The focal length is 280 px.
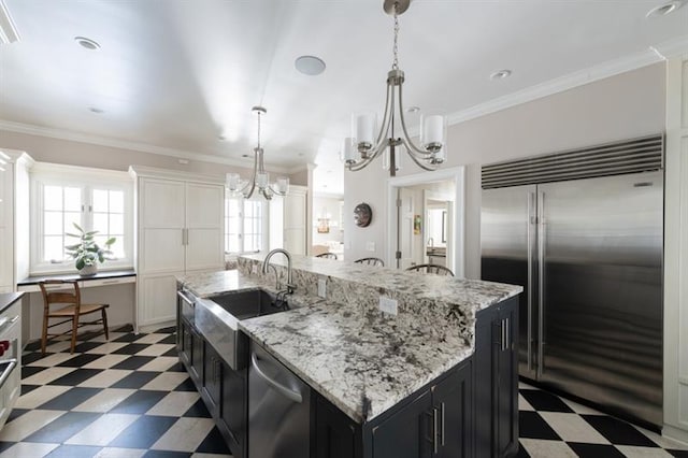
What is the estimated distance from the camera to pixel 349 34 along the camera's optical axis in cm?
186

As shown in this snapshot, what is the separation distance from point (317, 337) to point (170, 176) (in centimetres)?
387

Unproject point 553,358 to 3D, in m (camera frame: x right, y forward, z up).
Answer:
(1.82, 2.44, -1.13)

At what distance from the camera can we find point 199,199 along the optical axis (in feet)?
14.4

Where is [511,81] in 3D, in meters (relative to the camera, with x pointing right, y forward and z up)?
(1.45, 2.44, 1.28)

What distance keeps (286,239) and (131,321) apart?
2.71m

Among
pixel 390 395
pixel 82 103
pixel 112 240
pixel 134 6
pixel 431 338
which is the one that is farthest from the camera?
pixel 112 240

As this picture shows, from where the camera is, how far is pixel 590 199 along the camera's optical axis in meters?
2.23

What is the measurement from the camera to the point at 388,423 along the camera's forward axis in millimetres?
862

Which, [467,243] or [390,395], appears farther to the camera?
[467,243]

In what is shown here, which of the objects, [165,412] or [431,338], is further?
[165,412]

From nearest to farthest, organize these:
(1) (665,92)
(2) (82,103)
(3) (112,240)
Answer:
(1) (665,92) → (2) (82,103) → (3) (112,240)

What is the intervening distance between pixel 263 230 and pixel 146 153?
2254 mm

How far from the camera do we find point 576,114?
2365 mm

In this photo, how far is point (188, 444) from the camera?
1.88 meters

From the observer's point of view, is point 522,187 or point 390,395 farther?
point 522,187

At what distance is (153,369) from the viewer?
114 inches

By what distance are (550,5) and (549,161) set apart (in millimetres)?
1251

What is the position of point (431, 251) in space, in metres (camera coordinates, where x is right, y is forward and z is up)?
(2.19, 7.02, -0.55)

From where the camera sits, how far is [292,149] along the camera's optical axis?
4.67 metres

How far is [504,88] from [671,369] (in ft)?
8.07

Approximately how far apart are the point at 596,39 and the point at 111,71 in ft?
12.0

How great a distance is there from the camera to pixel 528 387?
2582 millimetres
